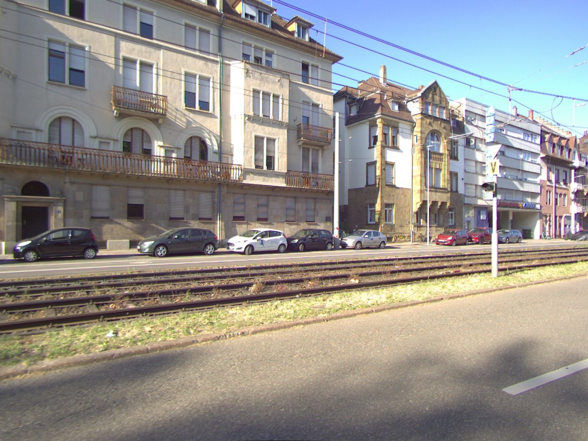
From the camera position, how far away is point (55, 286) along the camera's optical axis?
25.8 feet

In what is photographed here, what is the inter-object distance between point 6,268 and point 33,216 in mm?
9797

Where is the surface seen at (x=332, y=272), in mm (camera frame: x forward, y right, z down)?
(10665, 1133, 1460)

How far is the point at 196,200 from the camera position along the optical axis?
956 inches

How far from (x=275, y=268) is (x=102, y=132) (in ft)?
48.8

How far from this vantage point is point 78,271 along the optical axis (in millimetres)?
11024

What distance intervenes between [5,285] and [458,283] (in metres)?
10.9

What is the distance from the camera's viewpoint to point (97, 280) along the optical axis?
9338 mm

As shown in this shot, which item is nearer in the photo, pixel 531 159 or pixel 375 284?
pixel 375 284

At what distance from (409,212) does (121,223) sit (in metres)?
27.2

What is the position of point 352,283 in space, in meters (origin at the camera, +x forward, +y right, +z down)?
(9.05, 1.45, 1.50)

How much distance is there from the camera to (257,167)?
2628cm

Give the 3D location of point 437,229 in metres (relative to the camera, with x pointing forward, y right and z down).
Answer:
(39.83, 15.52, 0.94)

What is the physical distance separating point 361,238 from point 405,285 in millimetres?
19196

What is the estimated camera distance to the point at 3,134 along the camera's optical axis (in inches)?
702

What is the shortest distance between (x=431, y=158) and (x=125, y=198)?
98.8 feet

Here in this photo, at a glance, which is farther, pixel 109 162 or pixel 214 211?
pixel 214 211

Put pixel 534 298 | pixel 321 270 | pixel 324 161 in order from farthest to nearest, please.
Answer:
pixel 324 161 → pixel 321 270 → pixel 534 298

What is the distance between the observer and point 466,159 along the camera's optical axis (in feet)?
145

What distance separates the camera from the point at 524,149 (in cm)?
5283

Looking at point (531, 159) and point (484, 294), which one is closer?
point (484, 294)

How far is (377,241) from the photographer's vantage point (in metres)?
28.3

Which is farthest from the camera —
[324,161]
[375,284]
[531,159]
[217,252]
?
[531,159]
